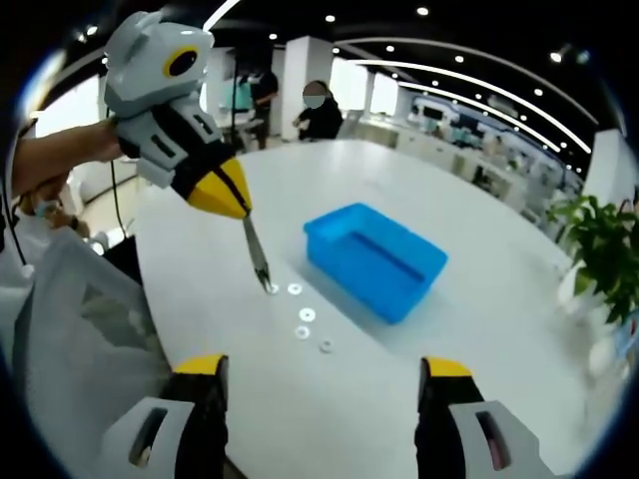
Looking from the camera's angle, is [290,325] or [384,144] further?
[384,144]

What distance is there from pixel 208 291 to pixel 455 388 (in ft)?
0.894

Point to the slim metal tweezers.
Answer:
[258, 249]

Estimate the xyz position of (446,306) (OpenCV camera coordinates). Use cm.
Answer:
(17.5, 7.2, 25.4)

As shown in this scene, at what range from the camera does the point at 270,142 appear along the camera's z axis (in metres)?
3.682

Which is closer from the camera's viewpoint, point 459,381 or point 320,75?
point 459,381

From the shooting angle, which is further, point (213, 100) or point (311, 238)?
point (213, 100)

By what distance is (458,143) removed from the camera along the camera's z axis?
383.3cm

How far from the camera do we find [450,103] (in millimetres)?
3487

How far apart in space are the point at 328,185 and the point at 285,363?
1.439 feet

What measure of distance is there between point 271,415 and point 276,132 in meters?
4.777

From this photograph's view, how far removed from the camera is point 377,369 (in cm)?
18.8

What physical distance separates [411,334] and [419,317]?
0.098 feet

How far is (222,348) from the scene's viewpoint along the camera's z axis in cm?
18.8

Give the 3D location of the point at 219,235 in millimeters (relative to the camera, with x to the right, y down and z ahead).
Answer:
(-175, -35, 329)

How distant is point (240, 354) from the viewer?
0.186m

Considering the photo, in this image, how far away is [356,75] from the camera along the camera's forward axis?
3.834 meters

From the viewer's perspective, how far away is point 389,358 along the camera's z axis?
0.197m
